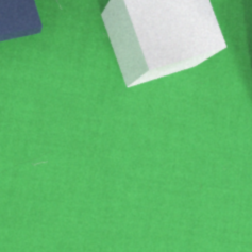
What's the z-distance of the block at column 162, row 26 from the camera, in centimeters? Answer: 14.9 centimeters
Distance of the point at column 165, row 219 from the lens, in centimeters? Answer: 17.2 centimeters
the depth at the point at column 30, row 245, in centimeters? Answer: 16.1 centimeters
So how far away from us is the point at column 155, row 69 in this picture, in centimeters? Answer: 15.0 centimeters
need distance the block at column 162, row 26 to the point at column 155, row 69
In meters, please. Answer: 0.014 meters
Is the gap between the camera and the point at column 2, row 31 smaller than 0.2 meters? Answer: yes
